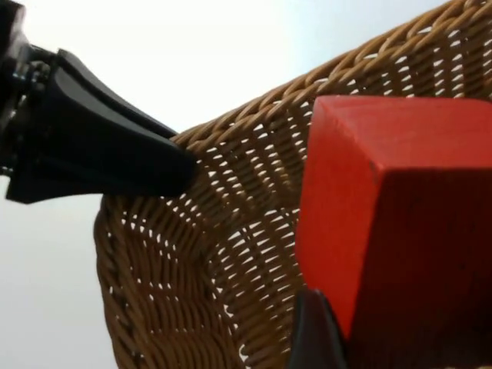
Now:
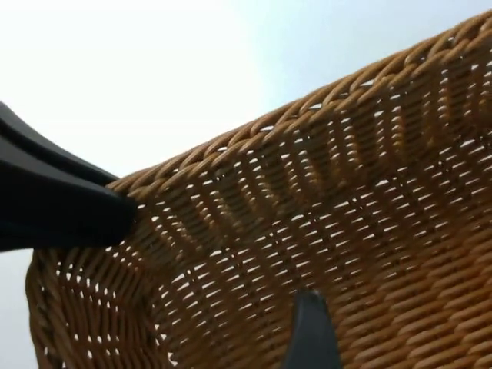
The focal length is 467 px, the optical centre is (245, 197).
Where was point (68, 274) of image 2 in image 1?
[133, 224]
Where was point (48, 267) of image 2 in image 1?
[115, 215]
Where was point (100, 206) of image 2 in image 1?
[168, 161]
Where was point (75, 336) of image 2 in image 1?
[138, 280]
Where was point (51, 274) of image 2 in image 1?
[118, 221]
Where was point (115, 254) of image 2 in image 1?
[175, 209]
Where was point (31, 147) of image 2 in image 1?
[108, 102]
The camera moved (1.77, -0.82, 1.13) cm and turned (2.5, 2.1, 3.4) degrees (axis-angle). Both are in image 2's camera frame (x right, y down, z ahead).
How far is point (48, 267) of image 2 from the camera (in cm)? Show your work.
Match in image 1: (115, 215)
Lens distortion: small
Corrected for the turn = (115, 215) rotated by (-2.5, -2.1, -3.4) degrees = (98, 244)
Parallax in x = 98 - 48 = 50 px
Pixels from centre = 98 - 245 = -147 px
Depth = (focal length * move right - pixels from centre * move ahead) / parallax = (467 * 1.77 - (-147) * 1.13) / 50 = (826.59 - (-166.11)) / 50 = 992.7 / 50 = 19.9 cm
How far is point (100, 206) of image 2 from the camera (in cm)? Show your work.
Match in image 1: (168, 161)
Lens distortion: small
Corrected for the turn = (168, 161) rotated by (-2.5, -2.1, -3.4) degrees = (149, 186)
Parallax in x = 149 - 100 = 49 px
Pixels from centre = 149 - 245 = -96 px
Depth = (focal length * move right - pixels from centre * move ahead) / parallax = (467 * 1.77 - (-96) * 1.13) / 49 = (826.59 - (-108.48)) / 49 = 935.07 / 49 = 19.1 cm
